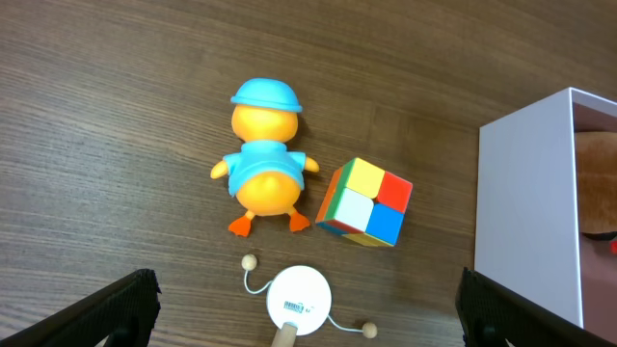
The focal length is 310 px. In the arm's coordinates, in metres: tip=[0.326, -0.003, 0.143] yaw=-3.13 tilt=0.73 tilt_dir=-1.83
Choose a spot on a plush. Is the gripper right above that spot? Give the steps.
Plush: pixel (596, 144)
Spot straight below the gripper: (260, 263)
Offset right in the image ≈ 0.269 m
Offset up in the image ≈ 0.098 m
Image right, in the arm's axes = (cos(yaw), sin(yaw)) = (cos(-3.13), sin(-3.13)) = (-1.000, -0.012)
Image up, in the arm's axes = (-sin(yaw), cos(yaw)) = (0.012, -1.000)
Move = offset right * image right + offset up * image up = 0.269 * (-1.000, -0.012) + 0.098 * (0.012, -1.000) = (-0.268, -0.101) m
New position = tip + move = (0.326, -0.003) + (-0.268, -0.101) = (0.058, -0.104) m
Distance to move = sqrt((-0.268)^2 + (-0.101)^2) = 0.286 m
Lined up (within 0.02 m)? 0.286 >= 0.02, so no
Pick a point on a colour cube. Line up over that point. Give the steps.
Colour cube: pixel (362, 208)
Spot straight below the gripper: (260, 263)
Offset right in the image ≈ 0.066 m
Offset up in the image ≈ 0.039 m
Image right, in the arm's axes = (cos(yaw), sin(yaw)) = (cos(-3.13), sin(-3.13)) = (-1.000, -0.012)
Image up, in the arm's axes = (-sin(yaw), cos(yaw)) = (0.012, -1.000)
Move = offset right * image right + offset up * image up = 0.066 * (-1.000, -0.012) + 0.039 * (0.012, -1.000) = (-0.066, -0.040) m
New position = tip + move = (0.326, -0.003) + (-0.066, -0.040) = (0.260, -0.043) m
Distance to move = sqrt((-0.066)^2 + (-0.040)^2) = 0.077 m
Lined up before the move (within 0.02 m)? 0.077 >= 0.02, so no
